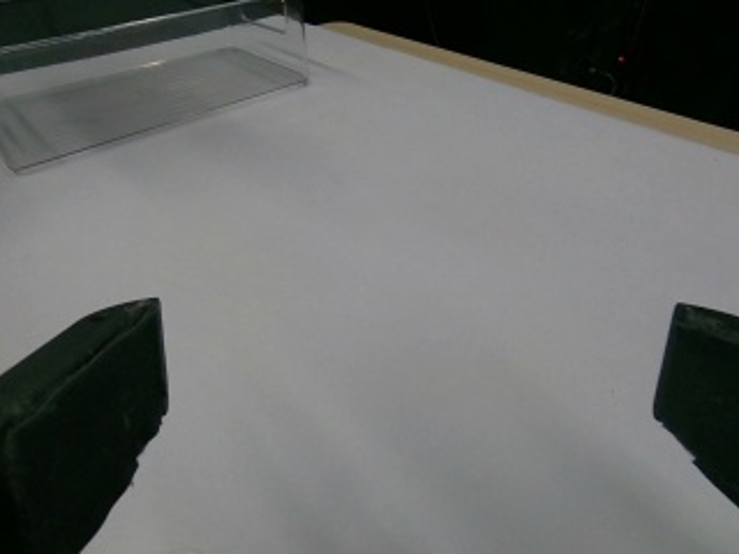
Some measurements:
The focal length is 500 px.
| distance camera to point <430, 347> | 8.5 inches |
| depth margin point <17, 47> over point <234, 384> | 3.8 inches |
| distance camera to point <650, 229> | 10.9 inches |
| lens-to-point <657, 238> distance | 10.7 inches |
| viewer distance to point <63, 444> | 2.3 inches |
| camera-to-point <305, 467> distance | 6.9 inches |
